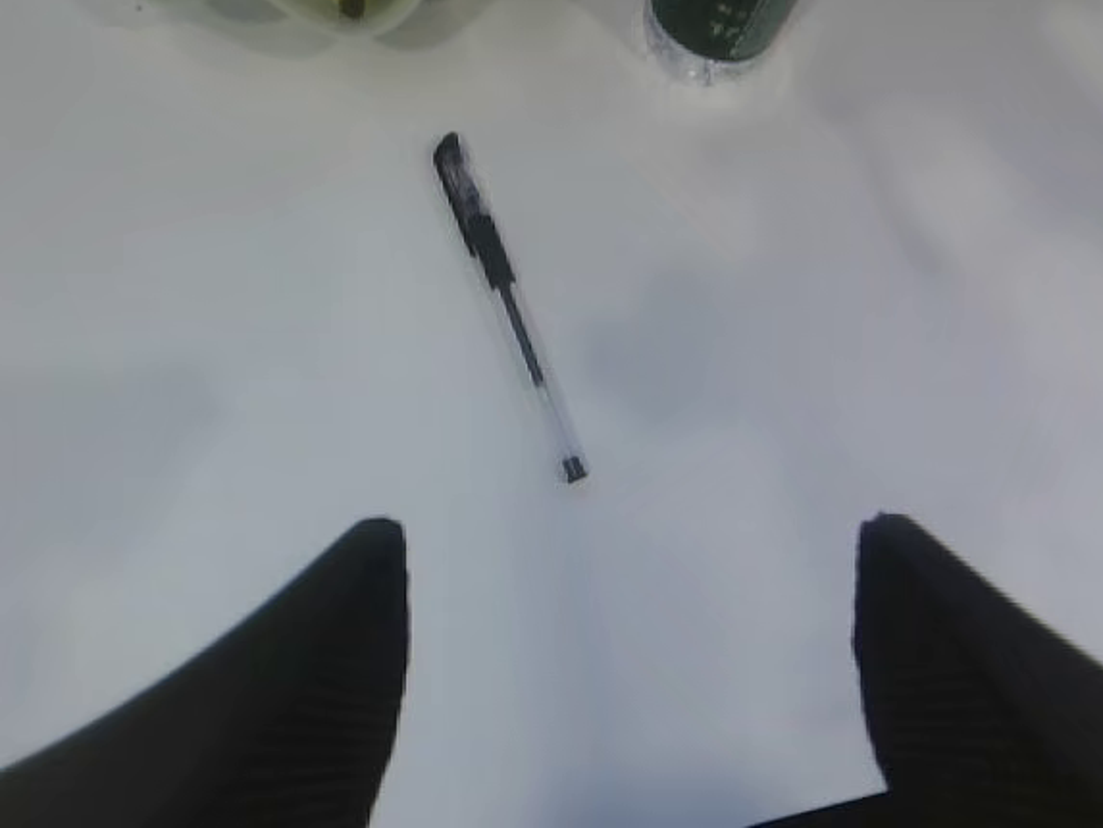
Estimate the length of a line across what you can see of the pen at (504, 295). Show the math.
True span ~ 14.8 cm
Edge pixels: (443, 141), (578, 481)
Span in the image = sqrt((578 - 443)**2 + (481 - 141)**2) = 366 px
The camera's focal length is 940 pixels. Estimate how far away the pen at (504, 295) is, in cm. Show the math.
Depth = focal length * true span / span in the image = 940 * 14.8 / 366 = 38.0 cm
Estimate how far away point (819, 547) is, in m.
0.375
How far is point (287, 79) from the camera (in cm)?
38.7
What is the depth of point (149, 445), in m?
0.340
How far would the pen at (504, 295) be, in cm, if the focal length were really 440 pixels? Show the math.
Depth = focal length * true span / span in the image = 440 * 14.8 / 366 = 17.8 cm
